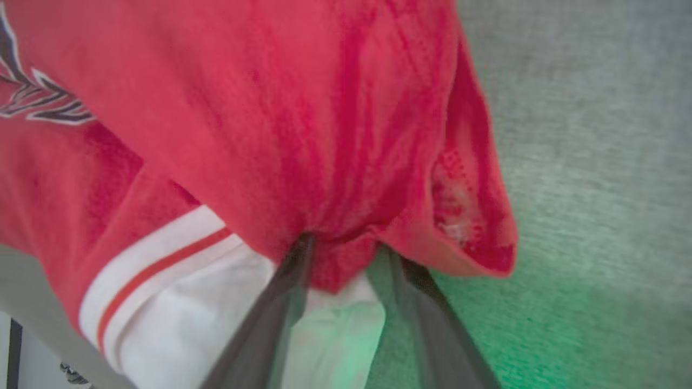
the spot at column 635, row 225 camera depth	6 centimeters
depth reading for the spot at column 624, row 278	6 centimeters
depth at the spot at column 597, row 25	6 centimeters
